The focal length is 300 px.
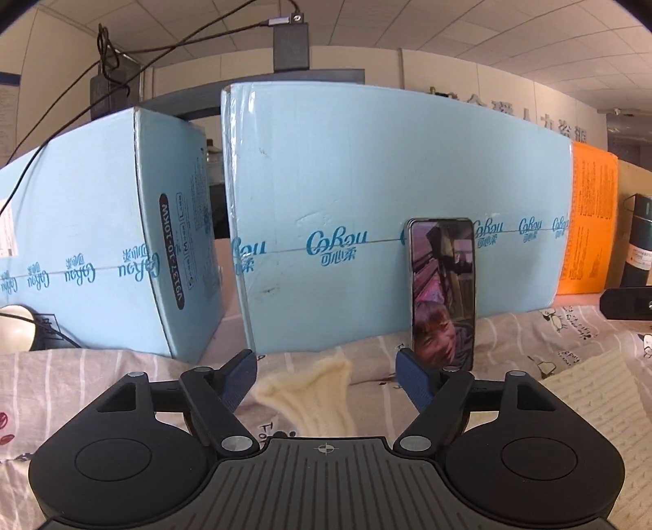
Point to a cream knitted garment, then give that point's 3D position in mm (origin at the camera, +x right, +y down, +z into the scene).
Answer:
(313,398), at (-11, 98, 240)

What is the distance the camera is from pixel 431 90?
123.28 inches

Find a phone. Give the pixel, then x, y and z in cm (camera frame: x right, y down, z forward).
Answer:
(443,294), at (10.9, 1.3, 27.1)

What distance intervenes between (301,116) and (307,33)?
135mm

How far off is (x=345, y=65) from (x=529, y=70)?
2.74 m

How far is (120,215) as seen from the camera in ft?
0.71

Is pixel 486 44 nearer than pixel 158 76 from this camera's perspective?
Yes

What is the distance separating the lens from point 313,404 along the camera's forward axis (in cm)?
23.6

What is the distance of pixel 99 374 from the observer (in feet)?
0.73

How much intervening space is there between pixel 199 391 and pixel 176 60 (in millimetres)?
4488

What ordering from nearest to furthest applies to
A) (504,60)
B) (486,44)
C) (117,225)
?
(117,225) < (486,44) < (504,60)

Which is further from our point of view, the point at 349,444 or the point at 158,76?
the point at 158,76

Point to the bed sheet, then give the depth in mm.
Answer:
[102, 379], 220 mm

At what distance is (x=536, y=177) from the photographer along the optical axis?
30.1 cm

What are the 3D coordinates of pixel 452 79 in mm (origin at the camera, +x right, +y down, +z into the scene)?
(1743, -2798, 3295)

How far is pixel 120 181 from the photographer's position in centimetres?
20.5

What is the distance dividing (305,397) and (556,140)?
1.454ft

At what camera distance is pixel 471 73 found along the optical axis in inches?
128.20

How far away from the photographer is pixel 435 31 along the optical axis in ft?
8.04

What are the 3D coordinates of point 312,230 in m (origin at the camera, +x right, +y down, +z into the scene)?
(-0.012, -0.040, 0.245)
